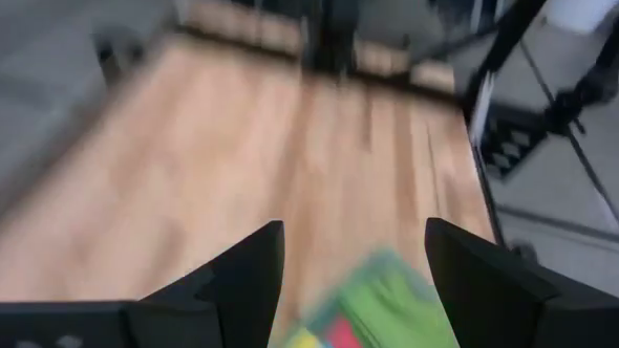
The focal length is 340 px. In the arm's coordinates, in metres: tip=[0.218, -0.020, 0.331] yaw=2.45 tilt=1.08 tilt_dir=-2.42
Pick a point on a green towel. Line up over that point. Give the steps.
Green towel: at (397, 318)
Going straight down, the gripper lands: below the image
Error right in the image: about 0.167 m
Error up in the image: about 0.079 m
Image right, in the arm's axes = (cos(yaw), sin(yaw)) = (cos(2.45), sin(2.45)) = (-0.770, 0.638)
Image up, in the arm's axes = (-sin(yaw), cos(yaw)) = (-0.638, -0.770)
Move = error right * image right + error up * image up = 0.167 * (-0.770, 0.638) + 0.079 * (-0.638, -0.770) = (-0.179, 0.046) m
Target = tip + move = (0.218, -0.020) + (-0.179, 0.046) = (0.039, 0.026) m
Distance to move = sqrt((-0.179)^2 + 0.046^2) = 0.185 m
Lined up before the move (within 0.02 m)? 0.185 >= 0.02, so no
